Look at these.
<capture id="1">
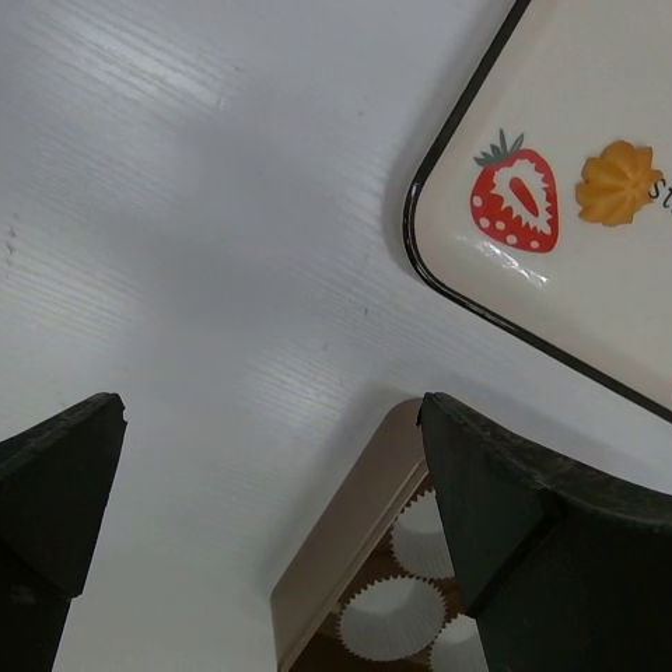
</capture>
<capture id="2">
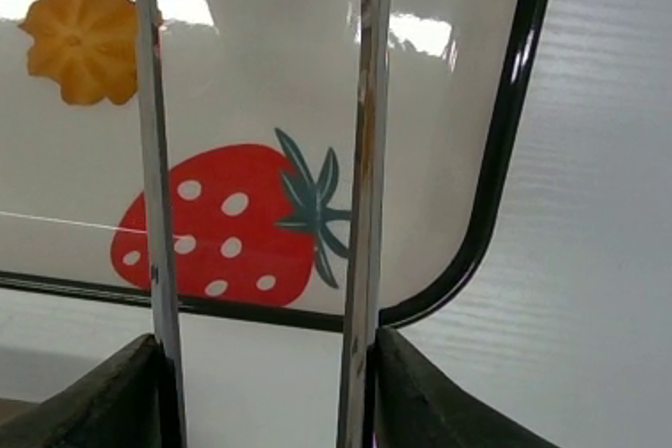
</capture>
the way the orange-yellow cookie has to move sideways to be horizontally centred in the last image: right.
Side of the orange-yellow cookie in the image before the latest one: right.
